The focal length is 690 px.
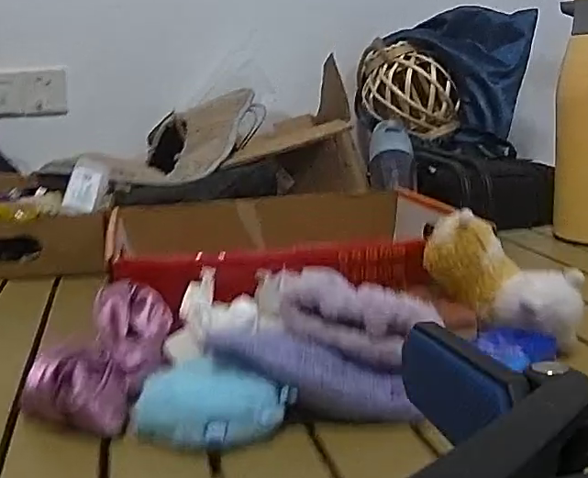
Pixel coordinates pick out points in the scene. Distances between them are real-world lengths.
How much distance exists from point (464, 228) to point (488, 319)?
68 millimetres

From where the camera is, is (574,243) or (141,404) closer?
(141,404)

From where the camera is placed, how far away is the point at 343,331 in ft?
1.336

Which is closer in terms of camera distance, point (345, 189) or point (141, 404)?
point (141, 404)

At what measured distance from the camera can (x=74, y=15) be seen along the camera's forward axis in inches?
47.70

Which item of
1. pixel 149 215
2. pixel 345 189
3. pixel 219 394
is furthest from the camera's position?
pixel 345 189

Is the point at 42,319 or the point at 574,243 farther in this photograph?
the point at 574,243

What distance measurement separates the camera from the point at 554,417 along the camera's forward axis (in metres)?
0.088

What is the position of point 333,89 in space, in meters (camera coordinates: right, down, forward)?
(0.065, -0.236, 1.074)

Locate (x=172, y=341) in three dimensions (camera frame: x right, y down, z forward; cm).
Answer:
(-7.8, 6.8, 44.4)

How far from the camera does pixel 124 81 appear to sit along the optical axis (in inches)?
49.65

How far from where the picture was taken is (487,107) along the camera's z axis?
1.215m

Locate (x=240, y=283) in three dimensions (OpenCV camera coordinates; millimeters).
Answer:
(-41, 35, 532)

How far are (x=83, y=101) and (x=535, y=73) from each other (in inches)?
39.04

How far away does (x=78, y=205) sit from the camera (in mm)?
707

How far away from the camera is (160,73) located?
1.275m

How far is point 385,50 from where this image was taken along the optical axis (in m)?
1.262

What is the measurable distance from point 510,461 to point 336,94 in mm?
1021

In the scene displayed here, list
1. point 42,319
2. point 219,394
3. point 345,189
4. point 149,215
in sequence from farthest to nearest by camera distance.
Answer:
point 345,189, point 149,215, point 42,319, point 219,394

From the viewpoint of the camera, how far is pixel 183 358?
0.437 meters

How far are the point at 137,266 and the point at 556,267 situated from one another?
1.452 feet

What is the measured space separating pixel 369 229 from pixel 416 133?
1.685 feet

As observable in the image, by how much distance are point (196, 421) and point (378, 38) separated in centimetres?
107.6
